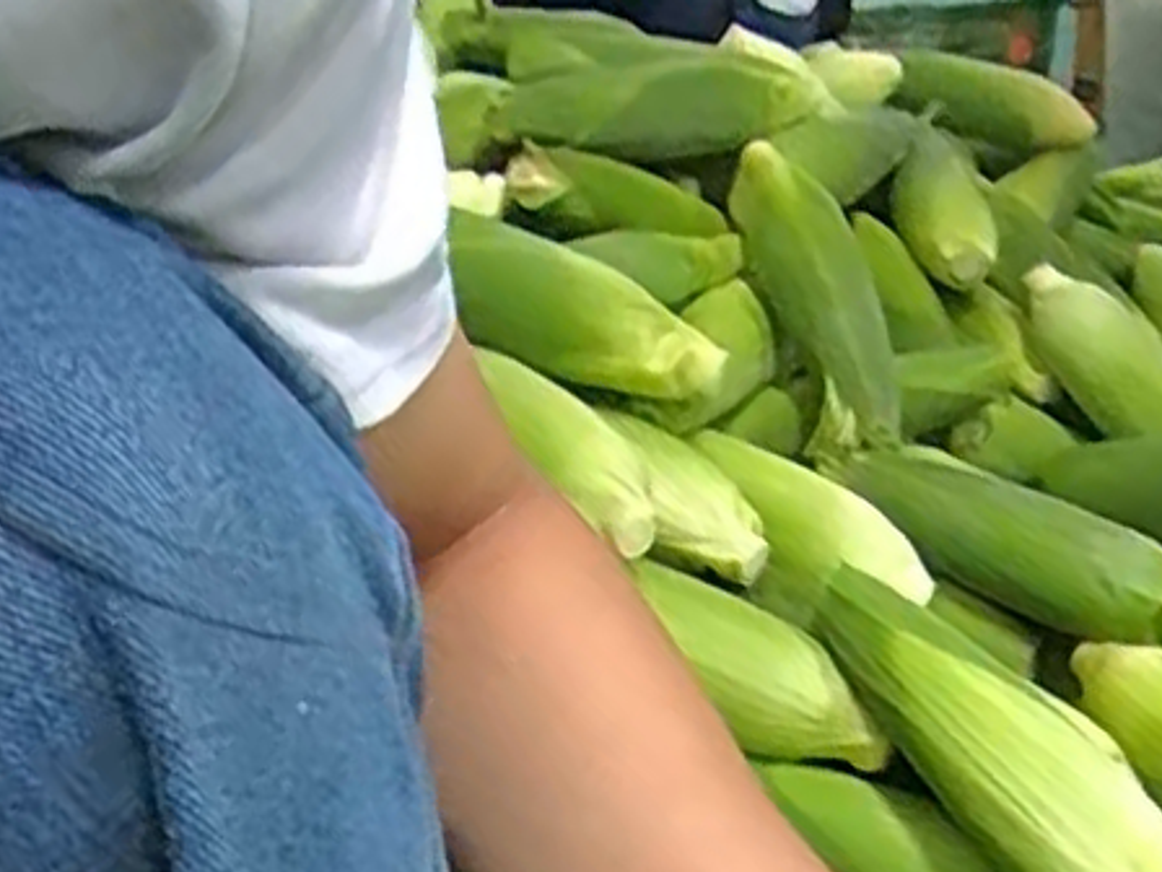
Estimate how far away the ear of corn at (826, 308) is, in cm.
90.0
